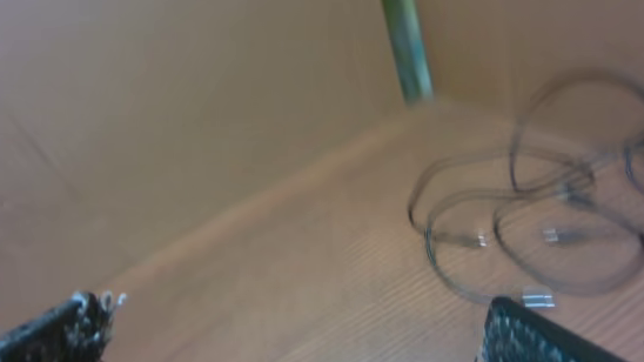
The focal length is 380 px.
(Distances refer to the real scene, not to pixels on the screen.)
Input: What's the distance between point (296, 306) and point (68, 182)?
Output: about 45.0 cm
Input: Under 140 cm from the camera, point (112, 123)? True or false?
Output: true
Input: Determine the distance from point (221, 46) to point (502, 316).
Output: about 66.4 cm
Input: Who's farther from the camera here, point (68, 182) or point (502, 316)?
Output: point (68, 182)
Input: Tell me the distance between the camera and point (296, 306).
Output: about 54.0 cm
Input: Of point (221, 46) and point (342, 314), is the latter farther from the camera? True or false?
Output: false
